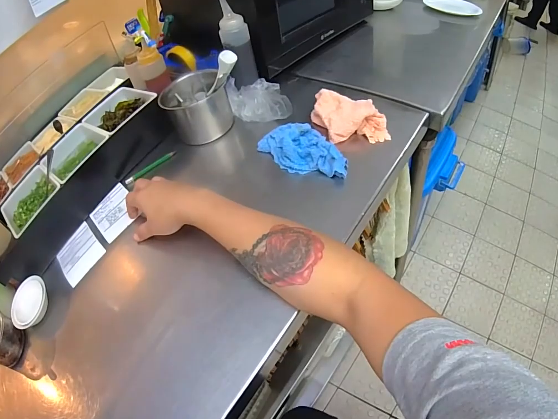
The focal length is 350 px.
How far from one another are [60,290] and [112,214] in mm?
147

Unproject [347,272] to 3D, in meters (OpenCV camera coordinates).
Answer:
(0.064, 0.059, 0.315)

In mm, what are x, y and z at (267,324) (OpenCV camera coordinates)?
(-14, 124, 360)

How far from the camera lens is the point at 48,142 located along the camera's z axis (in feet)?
1.948

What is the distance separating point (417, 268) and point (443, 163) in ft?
1.769

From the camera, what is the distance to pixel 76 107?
63.9 centimetres

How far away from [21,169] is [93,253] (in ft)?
1.079

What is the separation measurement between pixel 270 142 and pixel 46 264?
1.381 ft

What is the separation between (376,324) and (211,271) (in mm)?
214

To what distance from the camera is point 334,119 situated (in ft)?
1.654

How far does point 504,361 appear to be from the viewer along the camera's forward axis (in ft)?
0.605

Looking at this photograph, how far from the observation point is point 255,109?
56.8 centimetres

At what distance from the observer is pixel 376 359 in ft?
0.858

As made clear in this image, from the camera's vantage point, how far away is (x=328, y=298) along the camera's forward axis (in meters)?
0.320

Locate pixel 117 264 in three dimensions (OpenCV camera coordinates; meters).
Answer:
(-0.234, 0.072, 0.452)

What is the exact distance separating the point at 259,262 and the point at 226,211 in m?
0.072

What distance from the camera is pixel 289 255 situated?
1.105 feet

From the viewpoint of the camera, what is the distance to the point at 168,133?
2.045ft
